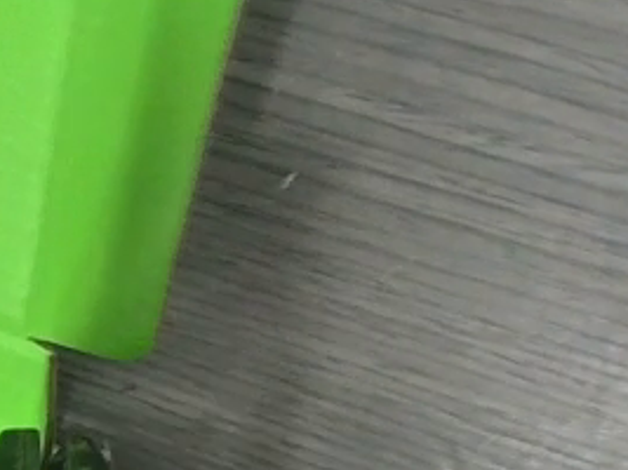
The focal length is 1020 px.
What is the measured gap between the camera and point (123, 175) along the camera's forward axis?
0.154 m

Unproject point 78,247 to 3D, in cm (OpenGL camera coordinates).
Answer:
(-3.7, -0.2, -15.7)

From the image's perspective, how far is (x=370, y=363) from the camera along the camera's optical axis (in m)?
0.166

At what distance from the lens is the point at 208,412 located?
0.170 m

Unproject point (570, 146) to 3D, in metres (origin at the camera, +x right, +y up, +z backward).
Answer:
(0.035, 0.012, -0.159)

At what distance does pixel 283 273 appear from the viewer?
0.165 meters

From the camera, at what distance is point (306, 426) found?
0.554ft

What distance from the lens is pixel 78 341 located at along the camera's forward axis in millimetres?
161

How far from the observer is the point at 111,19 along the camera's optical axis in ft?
0.488

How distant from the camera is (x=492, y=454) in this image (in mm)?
167

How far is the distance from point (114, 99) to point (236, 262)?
3.3cm

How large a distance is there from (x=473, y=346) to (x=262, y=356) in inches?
1.27

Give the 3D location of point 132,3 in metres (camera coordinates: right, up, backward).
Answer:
(-0.026, 0.033, -0.148)

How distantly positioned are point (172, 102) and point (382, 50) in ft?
0.103

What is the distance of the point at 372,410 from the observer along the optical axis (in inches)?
6.60

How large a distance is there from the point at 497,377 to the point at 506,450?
0.039 feet
